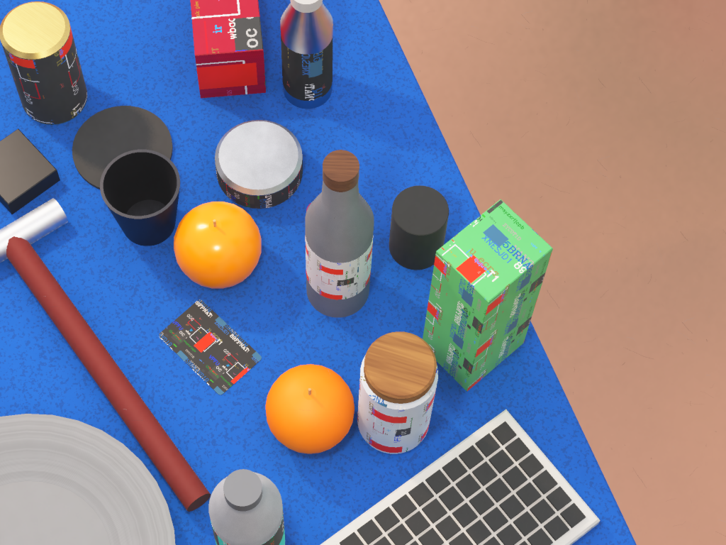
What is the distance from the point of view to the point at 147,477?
4.204ft

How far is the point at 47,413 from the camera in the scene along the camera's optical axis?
1328 mm

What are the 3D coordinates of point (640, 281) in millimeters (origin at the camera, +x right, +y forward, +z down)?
(428, 2253, 14)

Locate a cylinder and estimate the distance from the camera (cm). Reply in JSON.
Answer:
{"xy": [417, 226], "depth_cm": 134.1}

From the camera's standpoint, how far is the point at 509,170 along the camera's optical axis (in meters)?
2.334

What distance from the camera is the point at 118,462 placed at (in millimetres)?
1290

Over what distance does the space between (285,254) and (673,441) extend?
94.2 cm

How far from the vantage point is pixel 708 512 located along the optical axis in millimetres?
2092

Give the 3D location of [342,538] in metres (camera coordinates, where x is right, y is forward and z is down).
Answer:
(-0.018, 1.269, 0.231)

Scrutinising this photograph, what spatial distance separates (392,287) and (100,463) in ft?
1.046

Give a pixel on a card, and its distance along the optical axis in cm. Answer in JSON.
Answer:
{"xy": [210, 347], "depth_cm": 136.0}

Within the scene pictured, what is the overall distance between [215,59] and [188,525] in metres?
0.452

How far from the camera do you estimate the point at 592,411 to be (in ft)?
7.074

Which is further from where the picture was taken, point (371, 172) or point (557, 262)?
point (557, 262)

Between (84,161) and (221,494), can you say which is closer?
(221,494)

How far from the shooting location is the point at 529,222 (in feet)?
7.525

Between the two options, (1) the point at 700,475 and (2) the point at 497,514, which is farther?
(1) the point at 700,475

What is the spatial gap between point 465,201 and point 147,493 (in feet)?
1.386

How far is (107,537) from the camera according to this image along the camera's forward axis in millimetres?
1274
